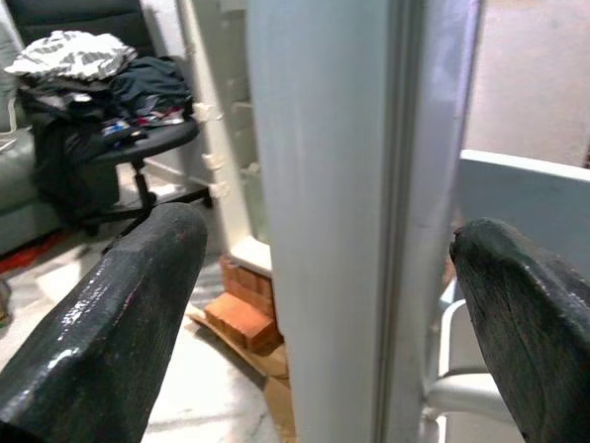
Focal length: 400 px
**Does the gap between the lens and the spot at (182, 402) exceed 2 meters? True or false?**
false

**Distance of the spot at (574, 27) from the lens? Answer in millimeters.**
~724 millimeters

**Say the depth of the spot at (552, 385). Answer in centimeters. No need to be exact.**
~7 centimeters

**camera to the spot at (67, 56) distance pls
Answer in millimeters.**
~1311 millimeters

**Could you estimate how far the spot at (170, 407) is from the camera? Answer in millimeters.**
~972 millimeters

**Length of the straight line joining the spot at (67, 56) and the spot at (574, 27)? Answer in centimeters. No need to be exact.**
~142 centimeters

